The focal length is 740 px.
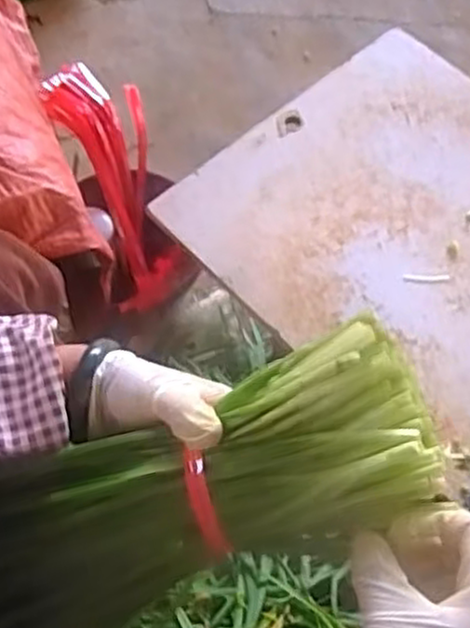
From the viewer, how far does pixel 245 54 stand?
1442 mm

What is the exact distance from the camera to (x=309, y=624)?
25.65 inches

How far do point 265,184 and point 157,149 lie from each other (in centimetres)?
50.1

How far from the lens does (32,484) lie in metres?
0.417

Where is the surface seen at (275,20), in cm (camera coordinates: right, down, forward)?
(6.9, -54.1, 147.4)

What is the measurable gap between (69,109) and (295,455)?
2.407ft

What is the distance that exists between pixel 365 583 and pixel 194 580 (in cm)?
35.1

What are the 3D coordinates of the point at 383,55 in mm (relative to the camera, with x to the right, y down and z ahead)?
(176, -308, 965)

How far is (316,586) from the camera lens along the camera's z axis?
2.245 feet

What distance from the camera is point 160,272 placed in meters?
0.869

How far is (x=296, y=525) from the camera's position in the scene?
1.237 ft

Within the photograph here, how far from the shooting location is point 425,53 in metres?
0.976

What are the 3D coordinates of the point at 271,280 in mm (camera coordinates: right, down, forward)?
(36, -31, 793)

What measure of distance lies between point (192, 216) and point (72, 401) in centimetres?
44.1

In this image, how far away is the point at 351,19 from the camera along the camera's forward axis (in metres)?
1.519

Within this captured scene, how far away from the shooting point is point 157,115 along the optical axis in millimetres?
1359
